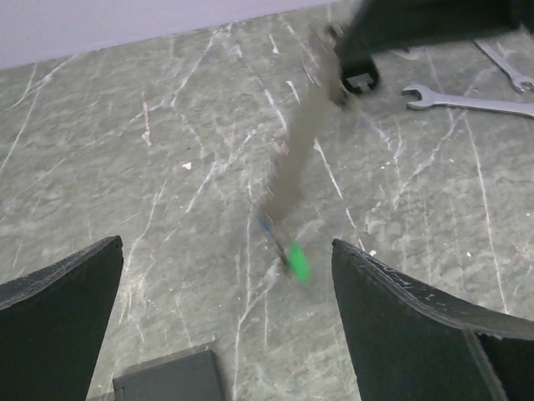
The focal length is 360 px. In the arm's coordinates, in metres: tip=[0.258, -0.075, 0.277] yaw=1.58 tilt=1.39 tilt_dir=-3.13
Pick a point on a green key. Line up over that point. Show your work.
Green key: pixel (297, 261)
Spot straight below the gripper: (240, 340)
Offset right in the picture ~ 0.057 m
Offset up in the picture ~ 0.064 m
Picture right, in the arm's axes = (cos(yaw), sin(yaw)) = (cos(1.58), sin(1.58)) = (-0.009, 1.000)
Picture up, in the arm's axes = (-sin(yaw), cos(yaw)) = (-1.000, -0.009)
Move = offset right * picture right + offset up * picture up = 0.057 * (-0.009, 1.000) + 0.064 * (-1.000, -0.009) = (-0.065, 0.056) m
Goal = tip + move = (0.258, -0.075) + (-0.065, 0.056) = (0.193, -0.019) m
Length of the move = sqrt((-0.065)**2 + 0.056**2) = 0.086 m
Already lined up (within 0.02 m)? 0.086 >= 0.02, so no
